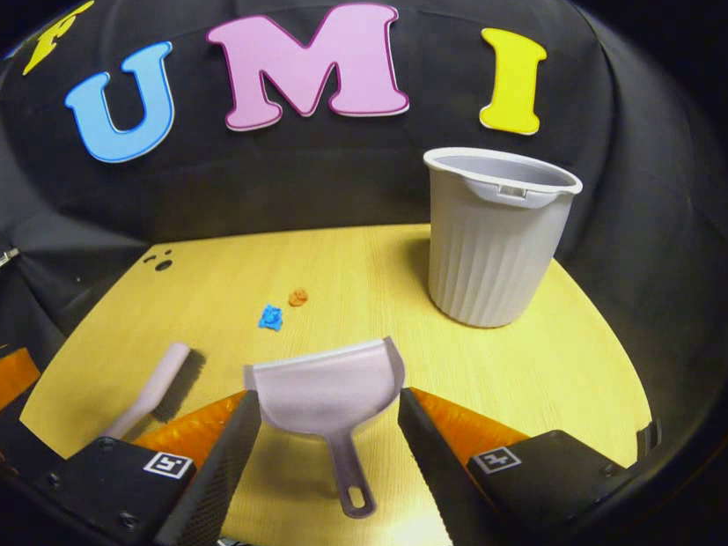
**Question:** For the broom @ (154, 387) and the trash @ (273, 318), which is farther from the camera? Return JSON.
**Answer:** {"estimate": "trash"}

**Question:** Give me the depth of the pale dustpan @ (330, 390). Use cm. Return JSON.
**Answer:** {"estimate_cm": 32.2}

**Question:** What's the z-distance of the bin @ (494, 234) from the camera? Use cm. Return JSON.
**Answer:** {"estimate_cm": 30.0}

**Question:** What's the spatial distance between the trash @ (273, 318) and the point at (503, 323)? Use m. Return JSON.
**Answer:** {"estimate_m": 0.365}

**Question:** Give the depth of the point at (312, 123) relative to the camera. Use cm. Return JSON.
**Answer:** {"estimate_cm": 49.0}

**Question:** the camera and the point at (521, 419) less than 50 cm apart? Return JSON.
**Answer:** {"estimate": true}

